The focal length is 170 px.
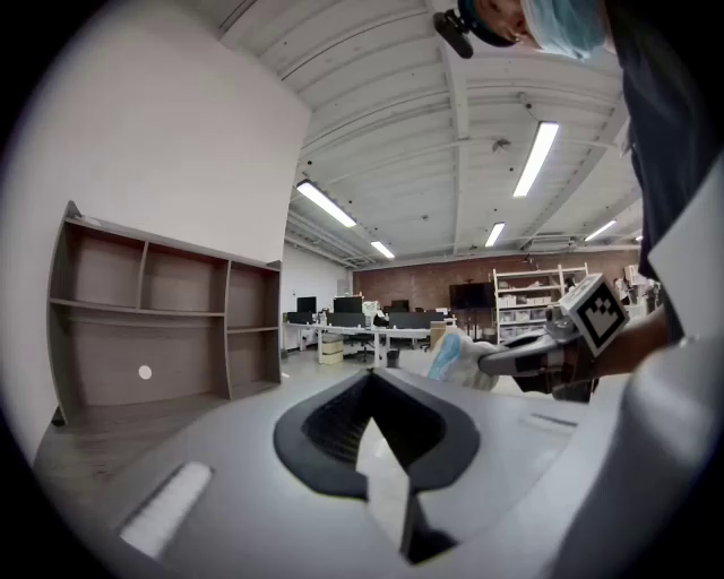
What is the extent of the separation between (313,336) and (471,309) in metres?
4.45

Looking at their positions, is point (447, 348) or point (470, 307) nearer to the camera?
point (447, 348)

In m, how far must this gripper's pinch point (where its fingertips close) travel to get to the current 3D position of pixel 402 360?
3.55

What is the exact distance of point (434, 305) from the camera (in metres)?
4.79

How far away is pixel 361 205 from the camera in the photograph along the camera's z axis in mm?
2869

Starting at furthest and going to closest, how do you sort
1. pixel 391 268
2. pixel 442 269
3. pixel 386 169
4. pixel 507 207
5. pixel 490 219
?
1. pixel 391 268
2. pixel 442 269
3. pixel 490 219
4. pixel 507 207
5. pixel 386 169

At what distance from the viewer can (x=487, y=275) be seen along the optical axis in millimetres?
4319

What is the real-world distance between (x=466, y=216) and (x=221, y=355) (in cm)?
402.7

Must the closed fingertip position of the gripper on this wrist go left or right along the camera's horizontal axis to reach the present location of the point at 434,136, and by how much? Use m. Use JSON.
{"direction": "right", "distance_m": 0.750}

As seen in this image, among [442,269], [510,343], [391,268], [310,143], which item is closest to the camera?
[510,343]

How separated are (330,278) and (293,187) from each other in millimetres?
3441

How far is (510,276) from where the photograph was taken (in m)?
3.76

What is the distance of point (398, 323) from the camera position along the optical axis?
2.52 m

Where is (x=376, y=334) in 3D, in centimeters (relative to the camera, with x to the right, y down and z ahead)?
(17.7, 73.2, 260.7)

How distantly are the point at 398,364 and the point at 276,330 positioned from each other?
2720 mm

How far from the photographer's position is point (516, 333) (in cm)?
341.0

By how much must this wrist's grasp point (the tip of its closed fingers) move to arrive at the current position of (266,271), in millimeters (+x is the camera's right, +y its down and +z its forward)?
(-485, -129, 646)

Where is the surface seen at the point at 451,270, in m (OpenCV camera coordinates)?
(2.608, -0.504, 4.758)

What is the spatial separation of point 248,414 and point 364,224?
143.95 inches

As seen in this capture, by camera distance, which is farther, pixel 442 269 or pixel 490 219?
pixel 442 269

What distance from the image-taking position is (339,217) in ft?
8.11

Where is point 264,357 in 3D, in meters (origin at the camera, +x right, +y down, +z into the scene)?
(-0.516, 0.362, 0.762)

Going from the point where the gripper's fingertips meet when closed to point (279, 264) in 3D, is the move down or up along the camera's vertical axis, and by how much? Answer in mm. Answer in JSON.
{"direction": "up", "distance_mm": 171}

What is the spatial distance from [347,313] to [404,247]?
112.02 inches

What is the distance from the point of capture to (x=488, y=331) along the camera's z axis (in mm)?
3974

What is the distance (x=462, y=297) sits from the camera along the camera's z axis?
439.9 centimetres

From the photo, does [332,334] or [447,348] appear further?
[332,334]
